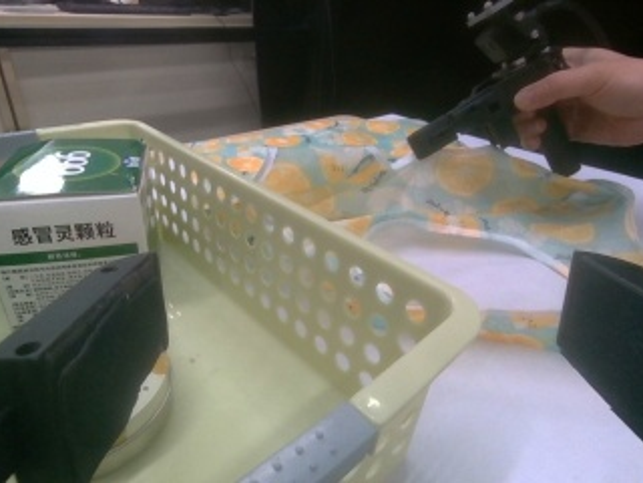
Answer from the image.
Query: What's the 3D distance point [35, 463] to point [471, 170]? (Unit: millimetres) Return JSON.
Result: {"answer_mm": 421}
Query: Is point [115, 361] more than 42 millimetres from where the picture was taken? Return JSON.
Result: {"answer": true}
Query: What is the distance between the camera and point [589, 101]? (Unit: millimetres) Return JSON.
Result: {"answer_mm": 344}
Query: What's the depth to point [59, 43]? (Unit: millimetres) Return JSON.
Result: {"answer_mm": 1086}
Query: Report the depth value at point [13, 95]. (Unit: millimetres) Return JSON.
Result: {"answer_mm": 1234}
